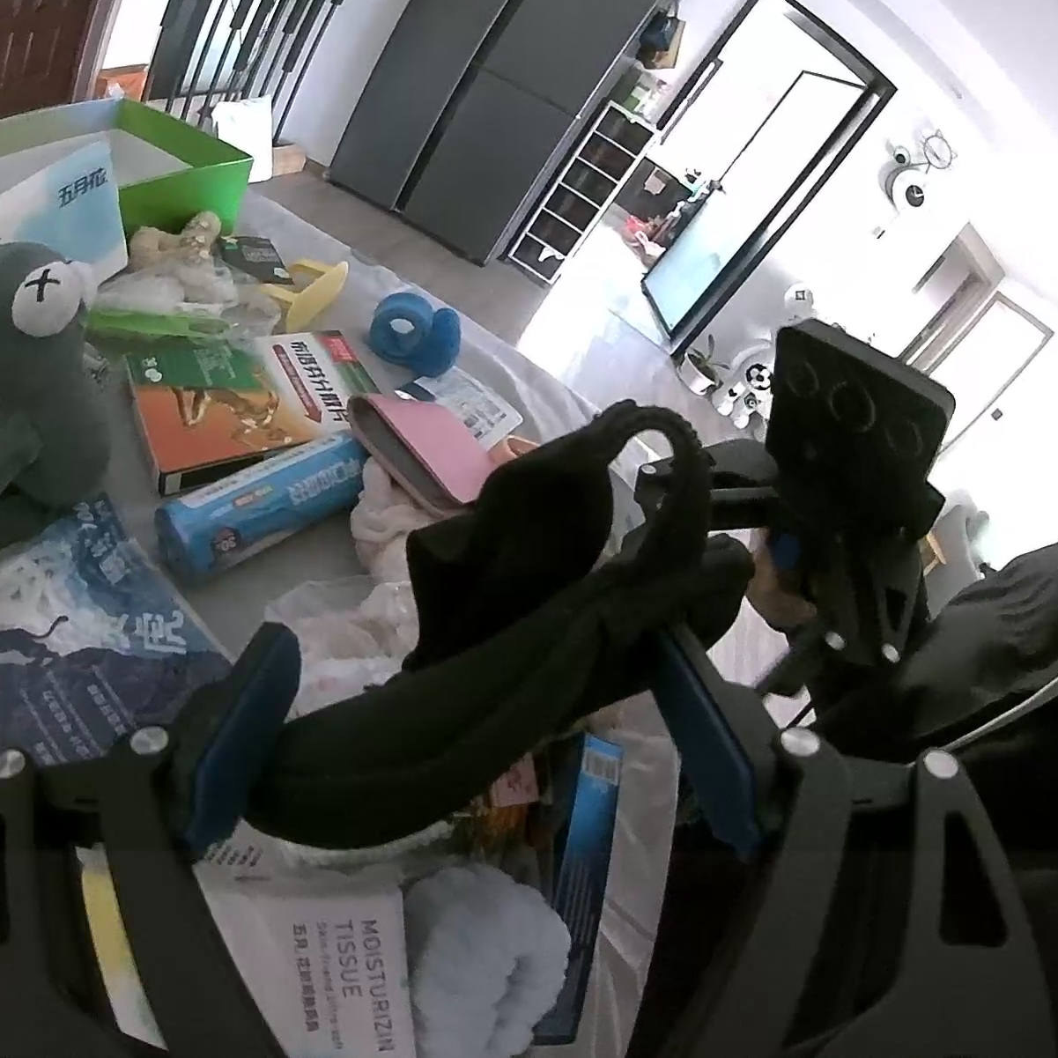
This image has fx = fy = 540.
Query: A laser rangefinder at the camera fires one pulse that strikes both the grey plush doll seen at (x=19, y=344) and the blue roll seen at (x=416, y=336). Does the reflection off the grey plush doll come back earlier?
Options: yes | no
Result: yes
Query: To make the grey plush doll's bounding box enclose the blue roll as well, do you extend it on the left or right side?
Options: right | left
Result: right
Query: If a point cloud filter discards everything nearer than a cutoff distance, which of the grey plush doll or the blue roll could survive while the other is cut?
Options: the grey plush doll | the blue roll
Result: the blue roll
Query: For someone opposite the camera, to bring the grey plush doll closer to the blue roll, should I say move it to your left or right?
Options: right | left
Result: left
